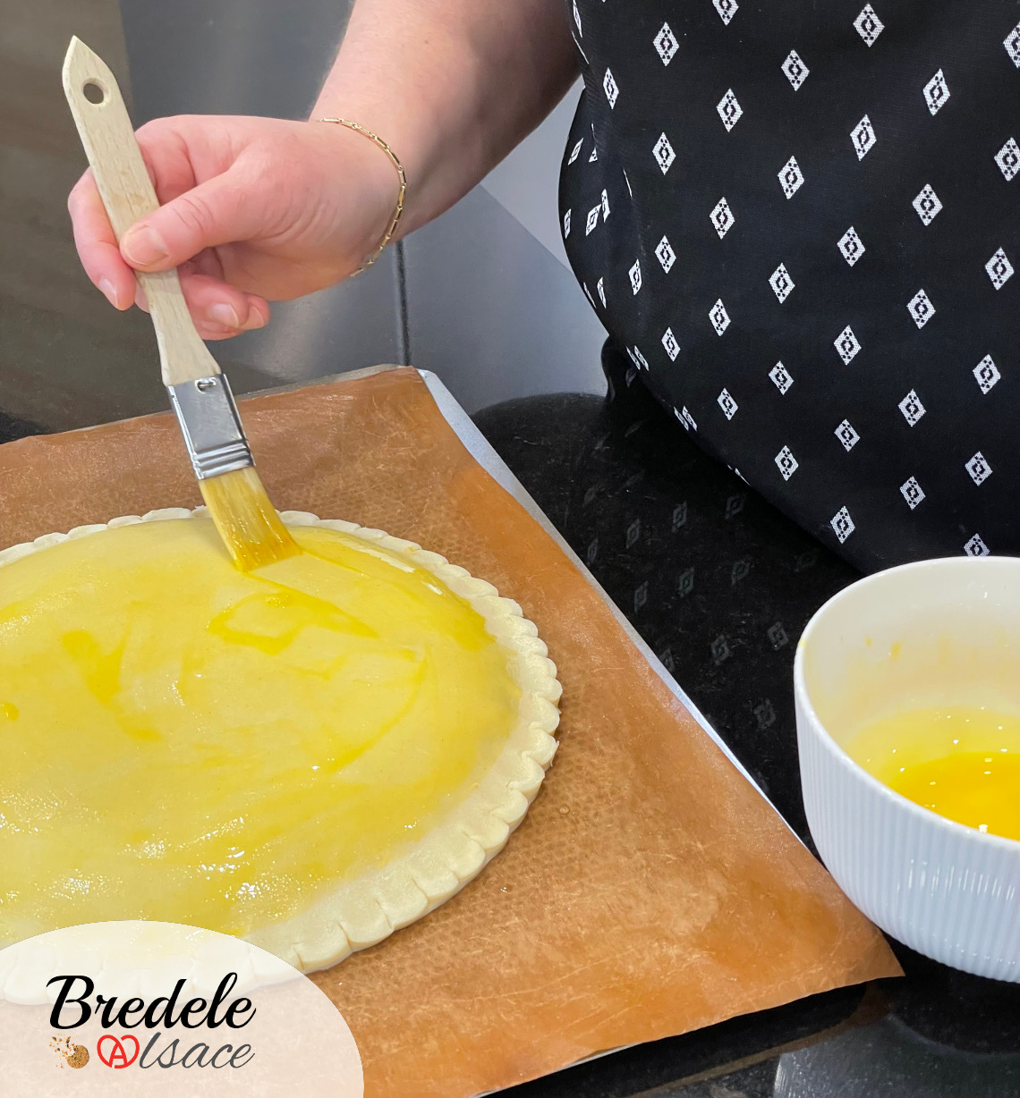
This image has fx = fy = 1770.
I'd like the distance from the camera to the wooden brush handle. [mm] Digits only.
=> 616
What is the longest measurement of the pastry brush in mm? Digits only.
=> 193
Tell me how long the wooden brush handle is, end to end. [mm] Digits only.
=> 124
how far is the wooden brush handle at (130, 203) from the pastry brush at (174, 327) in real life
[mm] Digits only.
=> 45
